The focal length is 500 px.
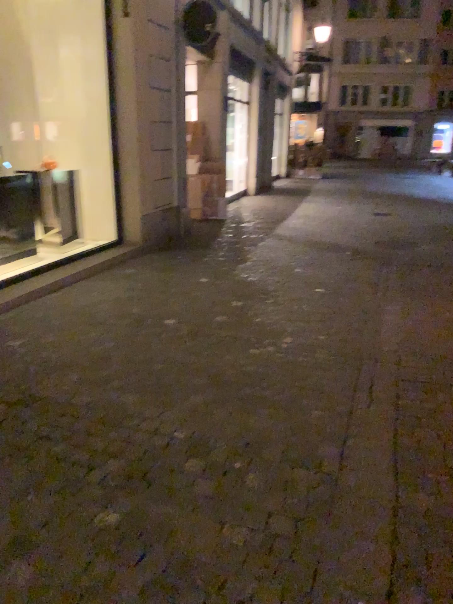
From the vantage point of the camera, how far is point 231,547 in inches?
71.0

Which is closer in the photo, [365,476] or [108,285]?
[365,476]

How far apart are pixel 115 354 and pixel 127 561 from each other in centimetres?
175

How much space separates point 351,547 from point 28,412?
5.57ft

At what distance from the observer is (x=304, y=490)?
2.12 m

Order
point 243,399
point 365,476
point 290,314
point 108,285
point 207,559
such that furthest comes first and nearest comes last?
point 108,285 > point 290,314 > point 243,399 > point 365,476 > point 207,559

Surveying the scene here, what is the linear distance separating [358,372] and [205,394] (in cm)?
103

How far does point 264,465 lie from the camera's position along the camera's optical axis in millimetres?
2271

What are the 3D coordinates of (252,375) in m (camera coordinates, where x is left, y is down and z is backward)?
(-0.17, 0.50, -3.13)

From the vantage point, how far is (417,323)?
416 cm

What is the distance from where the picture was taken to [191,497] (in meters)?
2.04

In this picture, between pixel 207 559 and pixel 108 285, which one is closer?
pixel 207 559

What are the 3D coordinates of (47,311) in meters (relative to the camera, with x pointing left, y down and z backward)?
(1.44, 0.13, -4.03)

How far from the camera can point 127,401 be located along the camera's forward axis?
2758 millimetres

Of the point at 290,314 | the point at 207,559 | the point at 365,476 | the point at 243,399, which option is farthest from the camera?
the point at 290,314

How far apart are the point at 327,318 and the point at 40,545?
2900 mm

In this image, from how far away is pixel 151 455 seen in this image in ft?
7.54

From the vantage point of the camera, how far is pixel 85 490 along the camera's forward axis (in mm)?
2047

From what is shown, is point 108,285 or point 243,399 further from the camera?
point 108,285

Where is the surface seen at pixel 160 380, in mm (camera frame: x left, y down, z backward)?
(393, 510, -3021)

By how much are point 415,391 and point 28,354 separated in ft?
8.02

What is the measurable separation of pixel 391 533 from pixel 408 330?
2.35 m

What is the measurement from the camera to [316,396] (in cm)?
290
